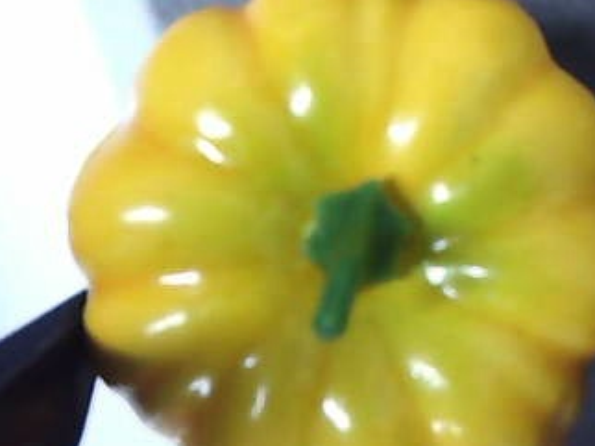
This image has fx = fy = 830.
Pointing the fingers straight at the glossy yellow pumpkin calls for a shift of 0.001 m to the left and 0.026 m up.
